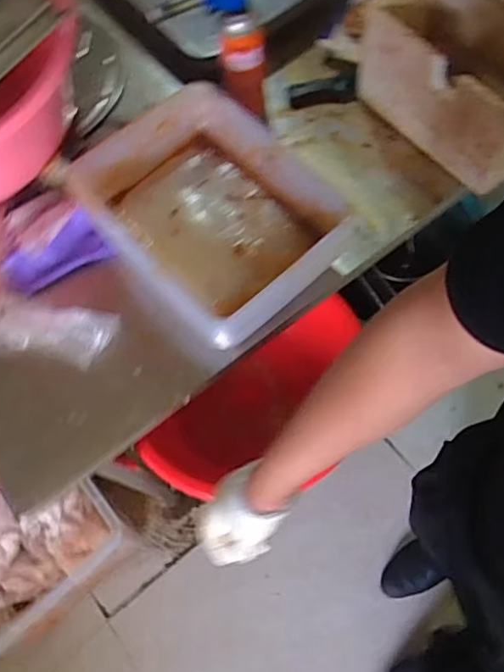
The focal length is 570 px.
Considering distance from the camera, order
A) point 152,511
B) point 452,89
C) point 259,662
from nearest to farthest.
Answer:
point 452,89 < point 259,662 < point 152,511

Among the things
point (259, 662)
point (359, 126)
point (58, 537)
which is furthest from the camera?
point (259, 662)

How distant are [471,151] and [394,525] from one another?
39.81 inches

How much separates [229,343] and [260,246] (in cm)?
16.0

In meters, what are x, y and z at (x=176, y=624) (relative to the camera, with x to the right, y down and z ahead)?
(-0.183, 0.709, 1.440)

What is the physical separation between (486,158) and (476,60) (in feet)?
0.556

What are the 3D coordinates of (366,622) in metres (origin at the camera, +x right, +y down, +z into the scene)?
(0.279, 0.692, 1.394)

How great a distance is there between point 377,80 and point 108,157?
43.4cm

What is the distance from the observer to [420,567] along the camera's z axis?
54.97 inches

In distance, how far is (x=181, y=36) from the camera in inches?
38.10

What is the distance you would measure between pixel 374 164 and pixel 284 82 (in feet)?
0.772

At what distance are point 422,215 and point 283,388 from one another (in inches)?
27.09

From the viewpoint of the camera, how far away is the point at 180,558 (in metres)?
1.497

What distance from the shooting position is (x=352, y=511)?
1.488m

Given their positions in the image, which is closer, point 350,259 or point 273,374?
point 350,259

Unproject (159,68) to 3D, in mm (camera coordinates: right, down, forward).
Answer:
(-173, -501, 1057)

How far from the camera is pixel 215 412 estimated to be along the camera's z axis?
1.394m

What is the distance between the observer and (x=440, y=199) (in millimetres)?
856

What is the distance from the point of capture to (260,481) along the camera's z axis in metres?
0.611

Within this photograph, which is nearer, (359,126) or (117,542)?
(359,126)

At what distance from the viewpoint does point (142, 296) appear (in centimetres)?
82.3

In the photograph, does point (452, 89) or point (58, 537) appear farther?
point (58, 537)

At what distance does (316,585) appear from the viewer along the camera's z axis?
56.90 inches
